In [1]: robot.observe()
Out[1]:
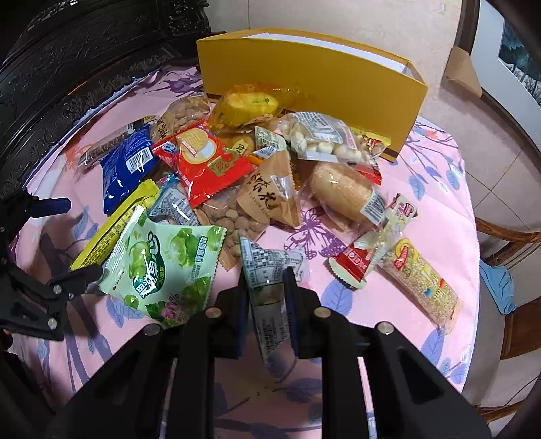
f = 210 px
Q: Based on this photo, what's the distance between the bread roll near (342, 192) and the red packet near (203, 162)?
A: 11.5 cm
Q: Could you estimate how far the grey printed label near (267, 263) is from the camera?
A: 11.2 cm
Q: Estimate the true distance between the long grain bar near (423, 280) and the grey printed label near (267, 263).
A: 12.7 cm
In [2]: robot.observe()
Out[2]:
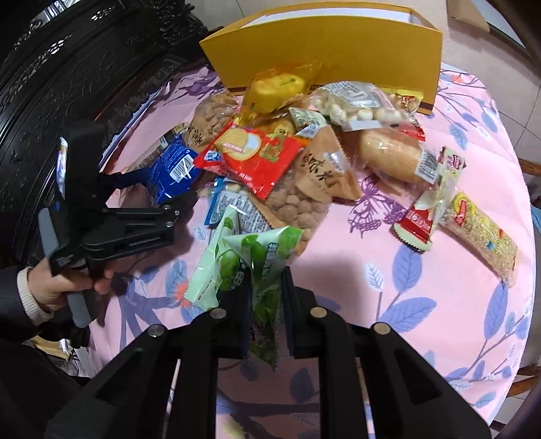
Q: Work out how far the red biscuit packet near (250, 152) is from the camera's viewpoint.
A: 16.7 cm
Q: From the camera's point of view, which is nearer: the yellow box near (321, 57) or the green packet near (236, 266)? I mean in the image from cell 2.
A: The green packet
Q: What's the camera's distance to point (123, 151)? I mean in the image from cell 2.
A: 35.8 cm
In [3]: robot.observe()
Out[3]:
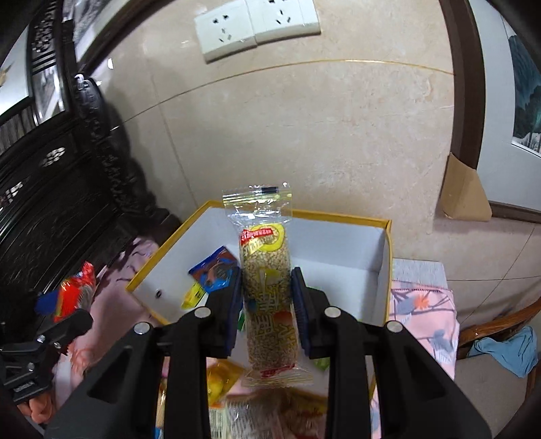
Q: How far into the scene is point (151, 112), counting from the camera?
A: 32.3 cm
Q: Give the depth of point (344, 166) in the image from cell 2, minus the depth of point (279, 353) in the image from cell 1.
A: 2.2 cm
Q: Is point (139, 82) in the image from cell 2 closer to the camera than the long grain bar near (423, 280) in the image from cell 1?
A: No
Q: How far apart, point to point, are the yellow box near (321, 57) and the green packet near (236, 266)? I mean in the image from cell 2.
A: 24.6 cm
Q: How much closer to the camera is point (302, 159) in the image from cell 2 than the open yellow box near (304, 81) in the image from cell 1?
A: 5.2 cm
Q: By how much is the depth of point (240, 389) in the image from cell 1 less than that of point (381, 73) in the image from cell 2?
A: 5.7 cm
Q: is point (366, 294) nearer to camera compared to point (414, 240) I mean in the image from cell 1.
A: Yes
